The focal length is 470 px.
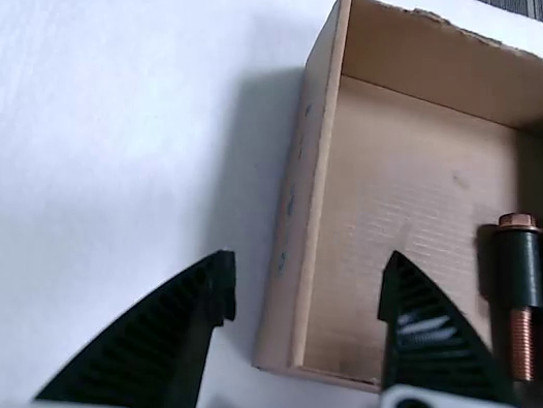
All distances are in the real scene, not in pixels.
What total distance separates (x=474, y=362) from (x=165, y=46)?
0.215 meters

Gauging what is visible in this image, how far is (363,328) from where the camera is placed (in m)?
0.217

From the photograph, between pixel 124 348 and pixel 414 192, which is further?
pixel 414 192

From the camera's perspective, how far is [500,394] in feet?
0.268

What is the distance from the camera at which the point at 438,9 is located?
30.6 cm

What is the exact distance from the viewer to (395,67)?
0.831 ft

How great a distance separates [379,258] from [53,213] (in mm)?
153

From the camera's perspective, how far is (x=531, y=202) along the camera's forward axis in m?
0.269

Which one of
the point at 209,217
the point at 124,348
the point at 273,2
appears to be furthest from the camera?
the point at 273,2

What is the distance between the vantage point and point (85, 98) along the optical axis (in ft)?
0.733

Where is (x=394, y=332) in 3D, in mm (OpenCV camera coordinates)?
(26, 27, 101)

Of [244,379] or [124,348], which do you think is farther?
[244,379]

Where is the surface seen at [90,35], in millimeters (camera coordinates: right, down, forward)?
(-93, -86, 237)

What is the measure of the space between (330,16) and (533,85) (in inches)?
4.49

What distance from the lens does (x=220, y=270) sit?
12.1 cm

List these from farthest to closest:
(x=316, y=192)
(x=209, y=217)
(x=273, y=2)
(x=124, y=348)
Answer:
(x=273, y=2)
(x=209, y=217)
(x=316, y=192)
(x=124, y=348)

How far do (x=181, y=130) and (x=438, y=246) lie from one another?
0.471ft

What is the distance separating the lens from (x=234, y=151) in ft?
0.766

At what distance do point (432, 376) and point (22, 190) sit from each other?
18.2cm

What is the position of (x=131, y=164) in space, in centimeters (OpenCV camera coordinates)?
(-6.6, -1.8, 21.7)

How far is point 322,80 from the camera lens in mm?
204

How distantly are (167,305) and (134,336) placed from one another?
13 millimetres
